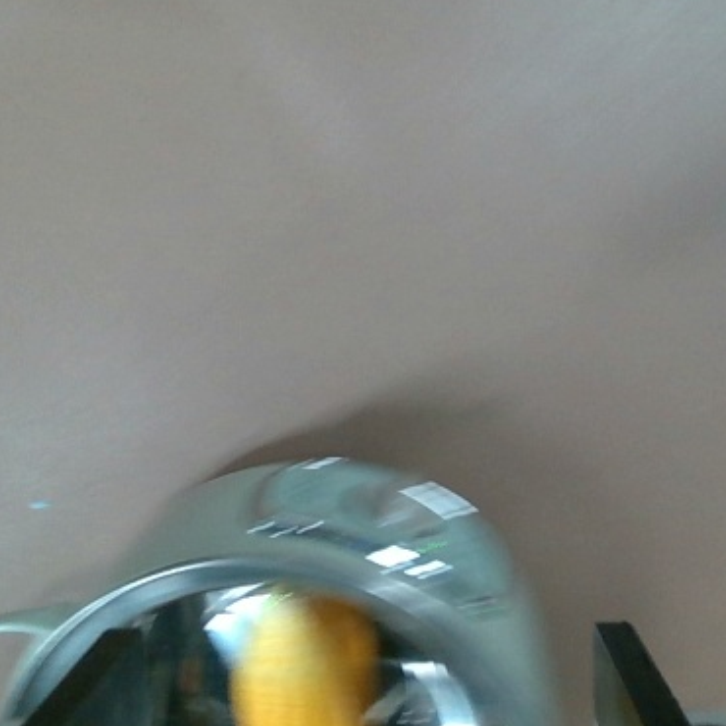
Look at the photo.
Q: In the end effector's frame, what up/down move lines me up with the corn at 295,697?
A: The gripper should go 9.0 cm down.
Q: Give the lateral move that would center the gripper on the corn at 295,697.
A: For the corn at 295,697: 3.9 cm left.
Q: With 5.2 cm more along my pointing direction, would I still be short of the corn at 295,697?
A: Yes.
